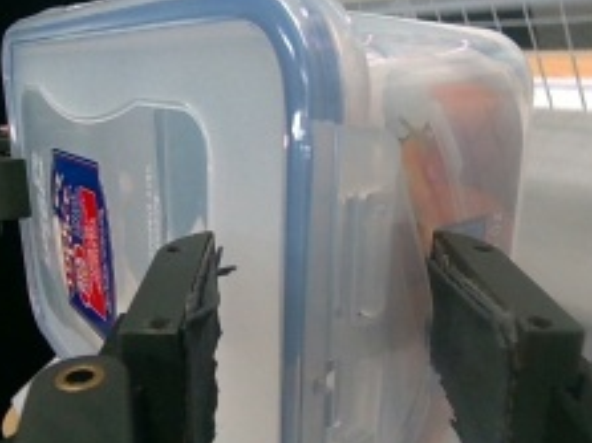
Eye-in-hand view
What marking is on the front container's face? It has a blue and red label with white lettering.
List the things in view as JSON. ["clear plastic container with a blue seal", "blue and red label", "second translucent container with orange contents", "black gripper fingers", "wire rack"]
i need the depth for the spot at (378, 285)
[cm] Digits only. 9.0
Depth of the spot at (96, 22) from the viewer? [cm] Digits only. 16.9
Let me know whether the spot at (269, 306) is farther from the camera than 3.9 cm. (Y/N) Y
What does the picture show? A black two-fingered gripper is positioned around a clear plastic container, with another translucent container holding something orange behind it.
Given the container seen at (179, 128) and the spot at (240, 9), return the one closer to the camera. spot at (240, 9)
